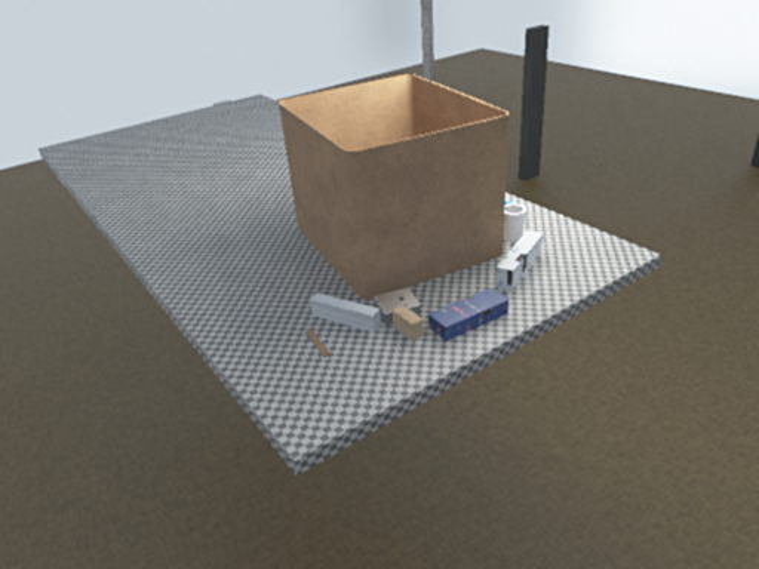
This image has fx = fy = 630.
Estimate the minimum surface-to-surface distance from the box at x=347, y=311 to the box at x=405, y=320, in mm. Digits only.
21
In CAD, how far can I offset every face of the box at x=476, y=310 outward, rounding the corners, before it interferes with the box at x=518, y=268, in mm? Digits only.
45
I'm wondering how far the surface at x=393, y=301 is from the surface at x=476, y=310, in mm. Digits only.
144
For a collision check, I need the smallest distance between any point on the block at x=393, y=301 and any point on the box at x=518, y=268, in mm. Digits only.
157
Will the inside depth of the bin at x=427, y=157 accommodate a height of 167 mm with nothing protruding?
Yep.
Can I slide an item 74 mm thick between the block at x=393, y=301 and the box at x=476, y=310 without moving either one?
Nope.
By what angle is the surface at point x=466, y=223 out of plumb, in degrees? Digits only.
0
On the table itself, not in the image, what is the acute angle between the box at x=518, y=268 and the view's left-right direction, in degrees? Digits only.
58
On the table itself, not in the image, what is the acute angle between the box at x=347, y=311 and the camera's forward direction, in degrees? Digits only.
58
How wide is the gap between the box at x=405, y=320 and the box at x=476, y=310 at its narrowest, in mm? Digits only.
20
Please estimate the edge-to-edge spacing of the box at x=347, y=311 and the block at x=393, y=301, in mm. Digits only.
8
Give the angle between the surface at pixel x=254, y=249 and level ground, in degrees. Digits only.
0
